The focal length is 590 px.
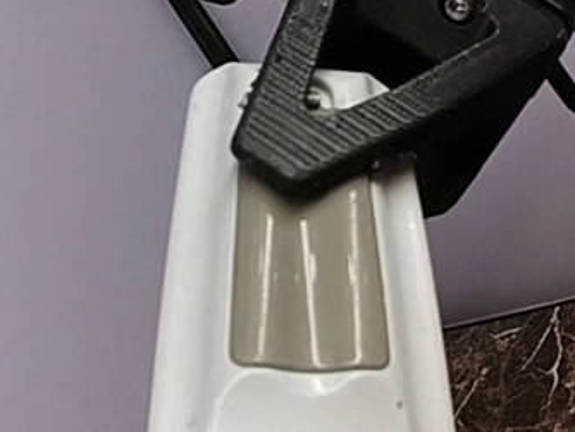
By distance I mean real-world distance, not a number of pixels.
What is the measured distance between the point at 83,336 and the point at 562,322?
1.909ft

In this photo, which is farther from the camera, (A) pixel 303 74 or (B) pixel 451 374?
(B) pixel 451 374

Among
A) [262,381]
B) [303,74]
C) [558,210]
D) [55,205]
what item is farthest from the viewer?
[558,210]

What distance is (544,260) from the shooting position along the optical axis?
30.86 inches

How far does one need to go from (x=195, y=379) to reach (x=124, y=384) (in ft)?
2.074

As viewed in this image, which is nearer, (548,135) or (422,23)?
(422,23)

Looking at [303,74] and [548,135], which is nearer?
[303,74]

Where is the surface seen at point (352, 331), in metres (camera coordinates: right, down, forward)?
(0.010, 0.018, 0.092)

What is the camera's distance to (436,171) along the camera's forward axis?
150 millimetres

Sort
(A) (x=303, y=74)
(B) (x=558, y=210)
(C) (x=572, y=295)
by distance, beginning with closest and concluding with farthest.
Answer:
(A) (x=303, y=74) < (B) (x=558, y=210) < (C) (x=572, y=295)

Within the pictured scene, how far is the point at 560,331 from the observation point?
668 millimetres

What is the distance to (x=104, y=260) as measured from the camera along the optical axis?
700 mm

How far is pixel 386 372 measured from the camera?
89mm

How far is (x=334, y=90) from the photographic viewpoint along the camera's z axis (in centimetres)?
12.0

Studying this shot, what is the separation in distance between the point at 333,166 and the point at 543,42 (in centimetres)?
5.8

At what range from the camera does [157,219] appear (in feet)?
2.515

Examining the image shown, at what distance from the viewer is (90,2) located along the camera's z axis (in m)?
0.790

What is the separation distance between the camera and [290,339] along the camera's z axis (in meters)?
0.091

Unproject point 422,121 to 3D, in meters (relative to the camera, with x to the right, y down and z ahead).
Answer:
(0.025, -0.018, 0.108)

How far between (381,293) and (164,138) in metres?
0.749

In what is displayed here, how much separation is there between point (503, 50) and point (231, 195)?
6.4cm

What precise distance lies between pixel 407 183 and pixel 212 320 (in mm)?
46

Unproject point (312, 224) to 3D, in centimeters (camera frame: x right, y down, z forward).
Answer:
(0.4, 0.2, 10.3)
